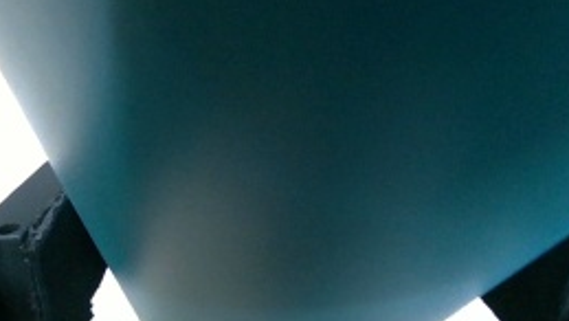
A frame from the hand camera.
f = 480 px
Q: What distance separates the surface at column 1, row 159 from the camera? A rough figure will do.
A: 140 mm
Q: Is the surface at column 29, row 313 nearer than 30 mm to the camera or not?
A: no
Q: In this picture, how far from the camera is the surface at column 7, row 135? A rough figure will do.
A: 147 mm
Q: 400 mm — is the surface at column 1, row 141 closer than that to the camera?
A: yes
